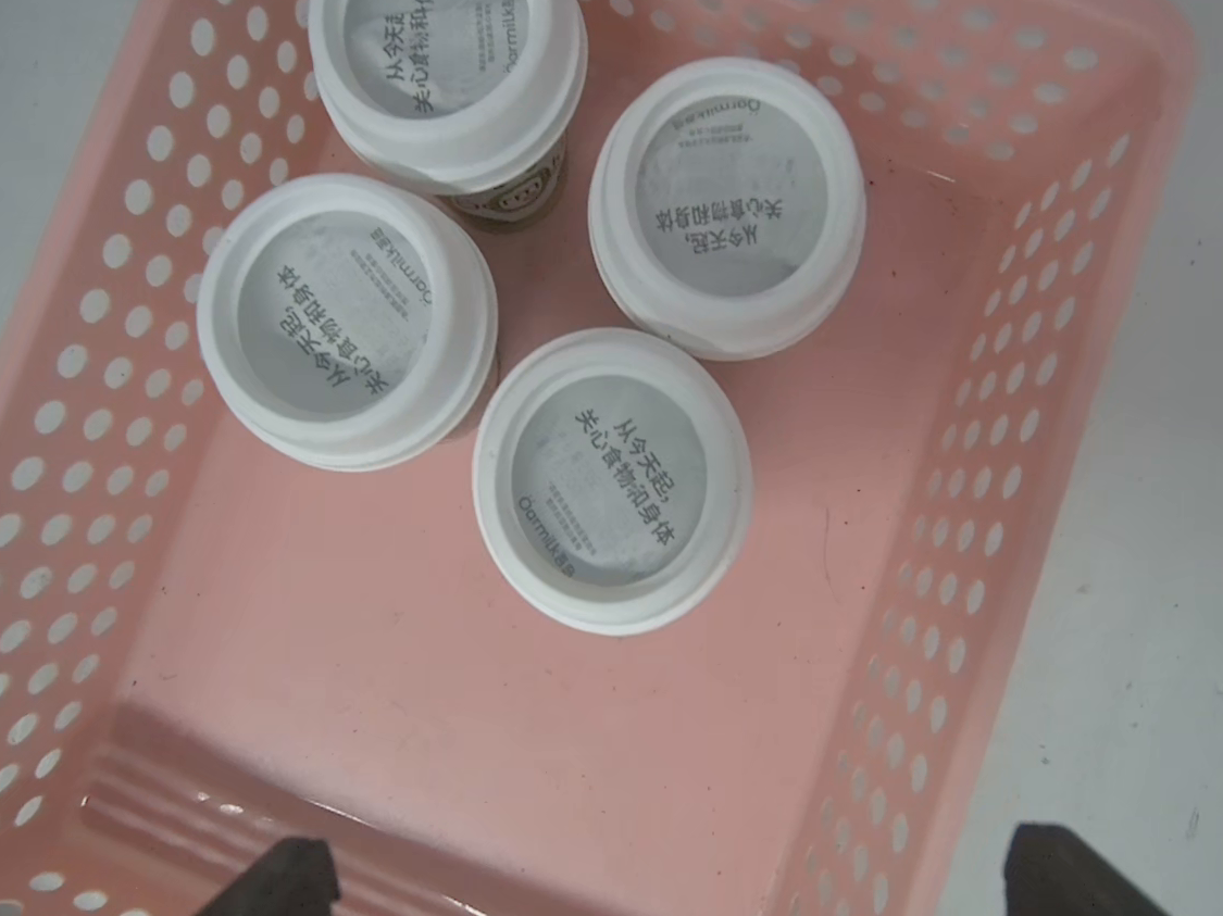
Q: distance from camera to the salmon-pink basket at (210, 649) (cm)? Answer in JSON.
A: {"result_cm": 25.2}
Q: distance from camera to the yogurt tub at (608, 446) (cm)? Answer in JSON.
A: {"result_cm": 18.6}
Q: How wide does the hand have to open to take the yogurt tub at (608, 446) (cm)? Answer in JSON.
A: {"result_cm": 7.0}
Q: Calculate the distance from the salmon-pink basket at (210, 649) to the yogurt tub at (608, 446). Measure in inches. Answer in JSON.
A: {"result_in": 6.6}
